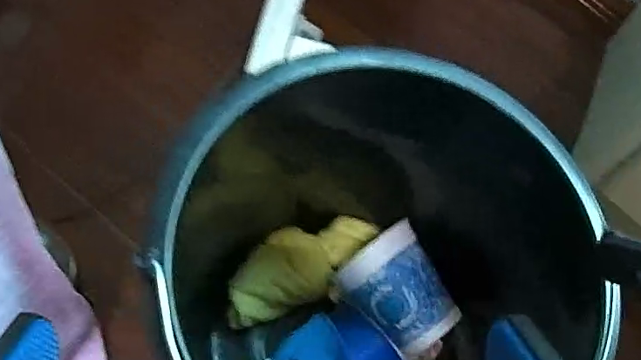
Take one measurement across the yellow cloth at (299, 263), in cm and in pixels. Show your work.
Physical span ~ 13.2 cm
Endpoints: (230, 293), (377, 232)
Span in pixels = sqrt((377 - 230)**2 + (293 - 232)**2) = 159 px
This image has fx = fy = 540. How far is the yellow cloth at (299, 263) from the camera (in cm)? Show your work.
Depth = focal length * physical span / span in pixels = 540 * 13.2 / 159 = 44.8 cm
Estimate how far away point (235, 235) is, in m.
0.400
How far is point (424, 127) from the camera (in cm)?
32.4
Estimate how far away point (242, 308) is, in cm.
42.8
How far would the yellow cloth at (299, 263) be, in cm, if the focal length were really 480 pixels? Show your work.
Depth = focal length * physical span / span in pixels = 480 * 13.2 / 159 = 39.8 cm
